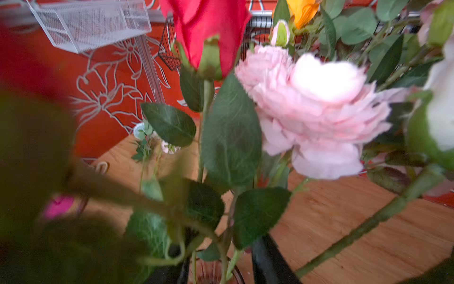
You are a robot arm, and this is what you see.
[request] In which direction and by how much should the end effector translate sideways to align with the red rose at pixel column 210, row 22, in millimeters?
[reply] 7 to the left
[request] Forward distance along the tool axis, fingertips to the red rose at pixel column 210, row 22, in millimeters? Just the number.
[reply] 42
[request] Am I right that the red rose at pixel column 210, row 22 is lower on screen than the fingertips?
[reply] no
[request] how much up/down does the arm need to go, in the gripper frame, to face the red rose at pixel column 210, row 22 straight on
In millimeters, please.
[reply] 102 up
